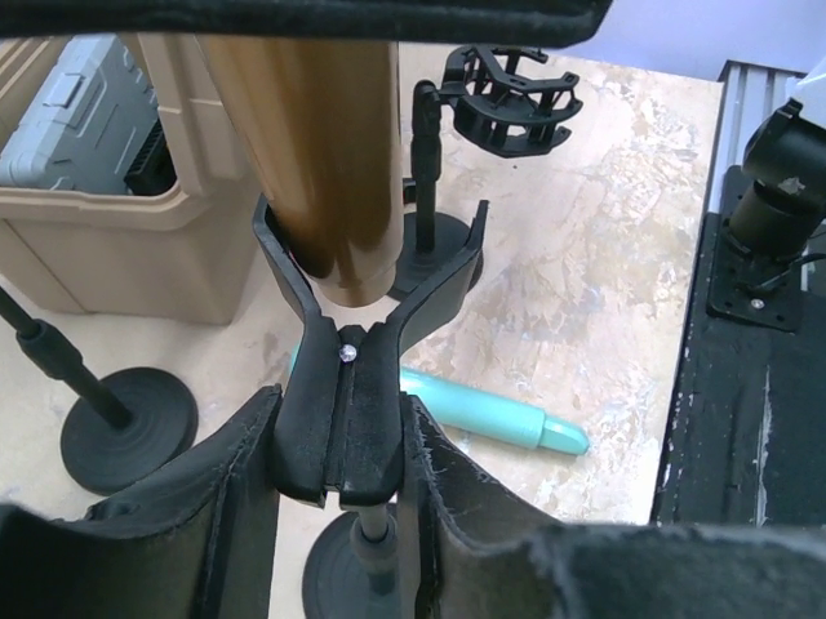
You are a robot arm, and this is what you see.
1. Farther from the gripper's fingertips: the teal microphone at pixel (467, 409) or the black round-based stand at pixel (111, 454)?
the black round-based stand
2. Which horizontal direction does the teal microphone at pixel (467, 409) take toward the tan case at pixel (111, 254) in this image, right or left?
left
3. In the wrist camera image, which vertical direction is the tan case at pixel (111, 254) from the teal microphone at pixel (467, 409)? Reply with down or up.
up
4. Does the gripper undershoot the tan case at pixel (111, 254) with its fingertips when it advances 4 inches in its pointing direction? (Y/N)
Y
